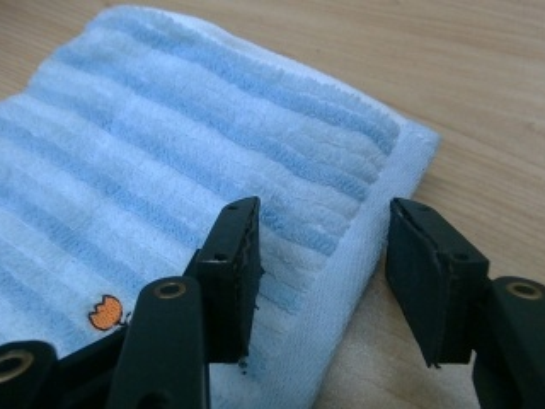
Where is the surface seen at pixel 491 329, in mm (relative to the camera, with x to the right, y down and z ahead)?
(37, 21, 60)

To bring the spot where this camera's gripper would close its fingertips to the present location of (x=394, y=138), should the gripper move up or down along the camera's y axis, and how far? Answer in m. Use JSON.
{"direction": "up", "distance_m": 0.026}

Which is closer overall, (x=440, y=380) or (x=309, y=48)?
(x=440, y=380)

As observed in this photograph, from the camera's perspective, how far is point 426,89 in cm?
14.5

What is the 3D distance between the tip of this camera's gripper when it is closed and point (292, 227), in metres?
0.023

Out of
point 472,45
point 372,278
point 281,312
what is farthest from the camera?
point 472,45

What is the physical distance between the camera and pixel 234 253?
0.069 m

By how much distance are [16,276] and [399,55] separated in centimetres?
15.6

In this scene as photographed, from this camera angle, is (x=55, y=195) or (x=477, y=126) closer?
(x=55, y=195)

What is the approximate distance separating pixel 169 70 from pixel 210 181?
55mm

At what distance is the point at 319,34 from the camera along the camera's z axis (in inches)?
6.60

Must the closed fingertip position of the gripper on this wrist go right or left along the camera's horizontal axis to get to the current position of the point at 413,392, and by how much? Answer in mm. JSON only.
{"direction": "right", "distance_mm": 21}

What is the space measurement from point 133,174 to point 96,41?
72 mm

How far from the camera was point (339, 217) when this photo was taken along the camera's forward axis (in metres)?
0.095

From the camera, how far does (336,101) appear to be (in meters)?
0.109

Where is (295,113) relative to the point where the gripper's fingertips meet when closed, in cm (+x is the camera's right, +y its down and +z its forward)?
(-0.8, -3.4, 0.2)

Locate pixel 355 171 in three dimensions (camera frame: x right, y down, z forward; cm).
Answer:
(2.4, -1.0, 10.7)

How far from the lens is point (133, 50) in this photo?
13.7 cm

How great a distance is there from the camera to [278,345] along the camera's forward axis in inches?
3.12

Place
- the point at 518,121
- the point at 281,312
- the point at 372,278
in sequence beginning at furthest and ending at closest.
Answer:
the point at 518,121 > the point at 372,278 > the point at 281,312

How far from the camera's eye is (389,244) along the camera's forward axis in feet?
0.297

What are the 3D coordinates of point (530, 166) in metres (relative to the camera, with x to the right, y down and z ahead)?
(0.090, -0.013, 0.123)

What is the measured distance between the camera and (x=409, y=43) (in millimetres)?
159

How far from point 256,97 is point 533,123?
0.103 m

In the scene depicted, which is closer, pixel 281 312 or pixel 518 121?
pixel 281 312

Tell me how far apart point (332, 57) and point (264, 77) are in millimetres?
51

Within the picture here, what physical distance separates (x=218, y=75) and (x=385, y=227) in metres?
0.078
